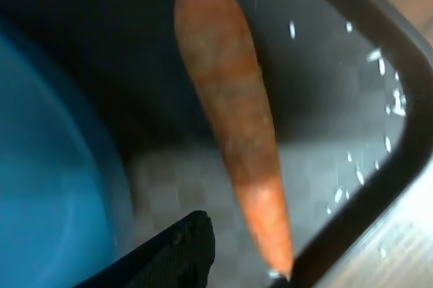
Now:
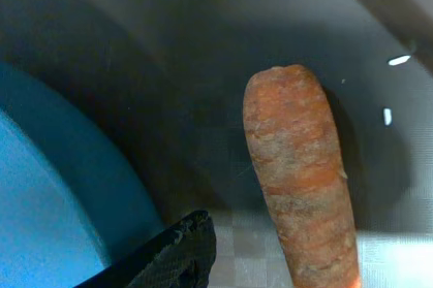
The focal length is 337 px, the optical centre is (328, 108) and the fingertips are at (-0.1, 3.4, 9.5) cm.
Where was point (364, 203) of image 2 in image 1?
[280, 113]
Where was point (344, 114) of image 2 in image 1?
[258, 31]
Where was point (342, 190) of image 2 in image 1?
[258, 80]
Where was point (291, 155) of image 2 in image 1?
[217, 49]
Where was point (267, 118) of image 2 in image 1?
[195, 20]
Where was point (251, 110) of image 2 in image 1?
[181, 17]
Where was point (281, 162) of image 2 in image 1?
[208, 55]
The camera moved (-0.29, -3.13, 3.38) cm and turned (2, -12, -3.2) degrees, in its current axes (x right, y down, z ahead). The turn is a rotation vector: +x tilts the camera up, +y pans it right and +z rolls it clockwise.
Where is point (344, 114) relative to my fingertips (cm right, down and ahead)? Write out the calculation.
Same point in image 1: (258, 31)
Lens distortion: small
Without the rotation = (258, 31) rotated by (-2, 12, 3.2) degrees = (334, 43)
Disparity in y = 43 - 114 = -71 px
Pixels from centre = 43 - 108 = -65 px
Depth = (focal length * move down - pixels from centre * move ahead) / disparity = (337 * (-3.13) - (-65) * 3.38) / (-71) = (-1054.81 - (-219.7)) / (-71) = -835.11 / (-71) = 11.8 cm
Right of the camera = (x - centre x) * depth / focal length = (344 - 328) * 11.8 / 337 = 0.6 cm
Down from the camera = (y - centre y) * depth / focal length = (114 - 108) * 11.8 / 337 = 0.2 cm
From the fingertips = (right, down, depth) - fingertips = (0.6, 0.2, 11.8) - (-0.1, 3.4, 9.5) = (0.7, -3.2, 2.3) cm
Between the fingers? no
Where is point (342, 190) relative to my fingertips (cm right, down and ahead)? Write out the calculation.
Same point in image 1: (258, 80)
Lens distortion: small
Without the rotation = (258, 80) rotated by (-2, 12, 3.2) degrees = (331, 90)
Disparity in y = 90 - 190 = -100 px
Pixels from centre = 90 - 108 = -18 px
Depth = (focal length * move down - pixels from centre * move ahead) / disparity = (337 * (-3.13) - (-18) * 3.38) / (-100) = (-1054.81 - (-60.84)) / (-100) = -993.97 / (-100) = 9.9 cm
Right of the camera = (x - centre x) * depth / focal length = (342 - 328) * 9.9 / 337 = 0.4 cm
Down from the camera = (y - centre y) * depth / focal length = (190 - 108) * 9.9 / 337 = 2.4 cm
From the fingertips = (right, down, depth) - fingertips = (0.4, 2.4, 9.9) - (-0.1, 3.4, 9.5) = (0.5, -1.0, 0.4) cm
Between the fingers? maybe
